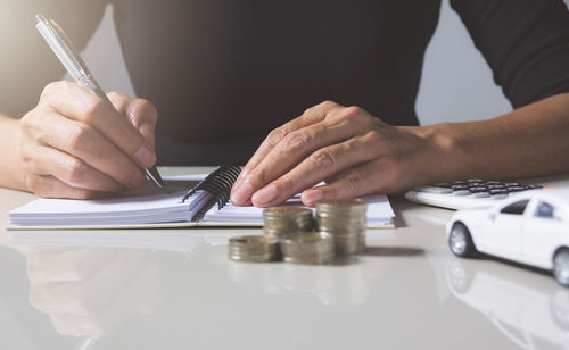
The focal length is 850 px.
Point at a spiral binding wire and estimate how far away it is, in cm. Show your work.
Position in the image: (215, 188)
Endpoints: (192, 219), (236, 165)
Size in the image = sqrt((236 - 192)**2 + (219 - 165)**2) = 70 px
Real size ~ 5.1 cm
Distance from the camera = focal length * real size / size in the image = 850 * 5.1 / 70 = 61.9 cm
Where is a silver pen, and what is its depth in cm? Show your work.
Position in the image: (79, 69)
Endpoints: (38, 15), (163, 188)
Size in the image = sqrt((163 - 38)**2 + (188 - 15)**2) = 213 px
Real size ~ 16.4 cm
Distance from the camera = focal length * real size / size in the image = 850 * 16.4 / 213 = 65.4 cm
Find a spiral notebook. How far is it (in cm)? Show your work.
Position in the image: (164, 207)
Endpoints: (10, 214), (386, 200)
Size in the image = sqrt((386 - 10)**2 + (214 - 200)**2) = 376 px
Real size ~ 24.8 cm
Distance from the camera = focal length * real size / size in the image = 850 * 24.8 / 376 = 56.1 cm
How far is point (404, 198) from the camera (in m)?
0.636
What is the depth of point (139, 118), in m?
0.654
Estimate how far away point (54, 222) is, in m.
0.557
